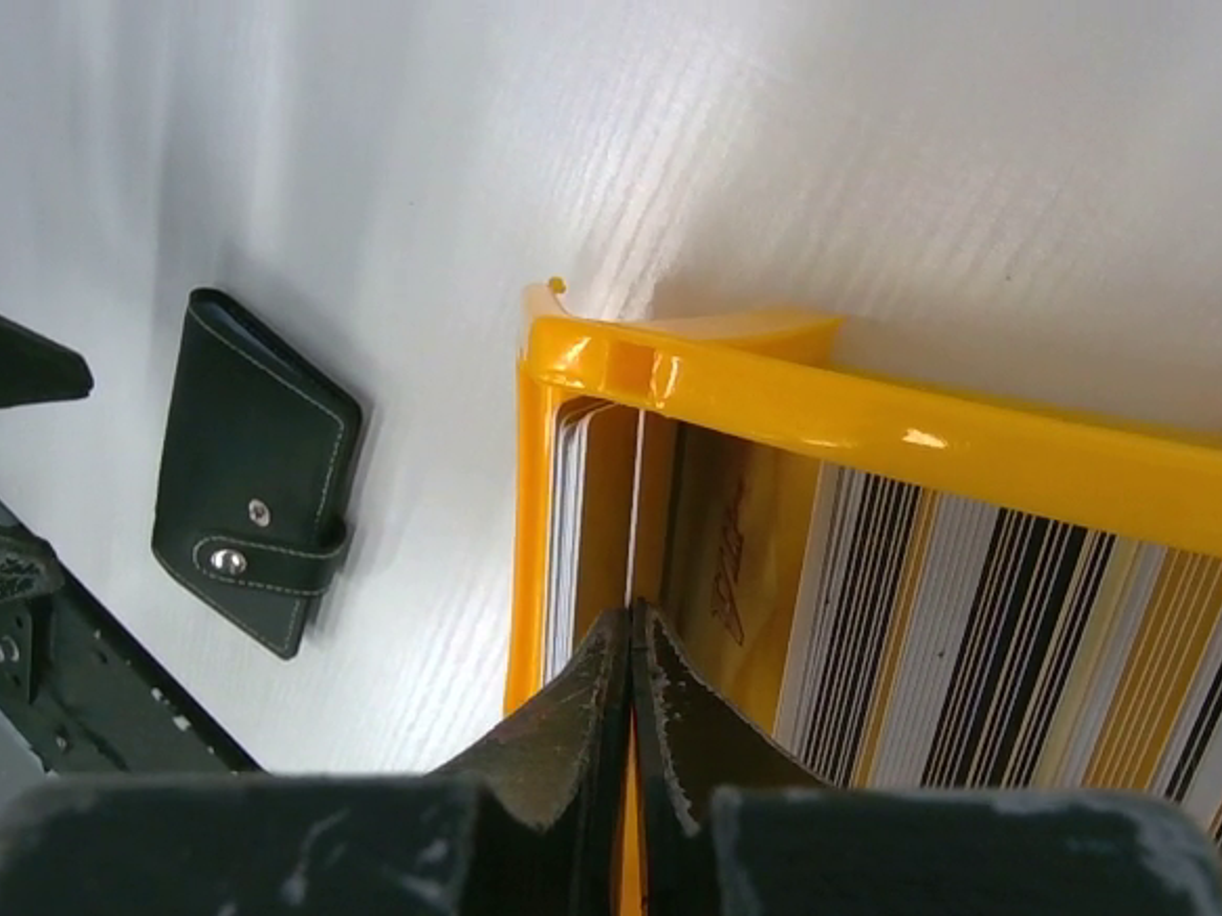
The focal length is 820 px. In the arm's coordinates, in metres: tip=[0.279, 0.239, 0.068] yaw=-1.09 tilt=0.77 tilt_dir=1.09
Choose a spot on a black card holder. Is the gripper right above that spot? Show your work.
Black card holder: pixel (260, 430)
Going straight down, the gripper lands at: (734, 553)
Offset right in the image ~ -0.159 m
Offset up in the image ~ 0.015 m
Image right, in the arm's axes = (cos(yaw), sin(yaw)) = (cos(-1.09), sin(-1.09)) = (0.462, -0.887)
Image up, in the arm's axes = (-sin(yaw), cos(yaw)) = (0.887, 0.462)
Move = offset right * image right + offset up * image up = -0.159 * (0.462, -0.887) + 0.015 * (0.887, 0.462) = (-0.060, 0.148) m
Target = tip + move = (0.279, 0.239) + (-0.060, 0.148) = (0.219, 0.387) m
Distance to move = sqrt((-0.060)**2 + 0.148**2) = 0.160 m
Lined up (within 0.02 m)? 0.160 >= 0.02, so no
